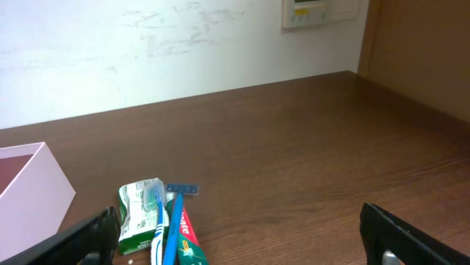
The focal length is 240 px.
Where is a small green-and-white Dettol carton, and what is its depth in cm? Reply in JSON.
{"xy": [139, 219], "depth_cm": 26.8}
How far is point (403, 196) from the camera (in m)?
0.307
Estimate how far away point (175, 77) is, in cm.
58.6
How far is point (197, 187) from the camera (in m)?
0.315
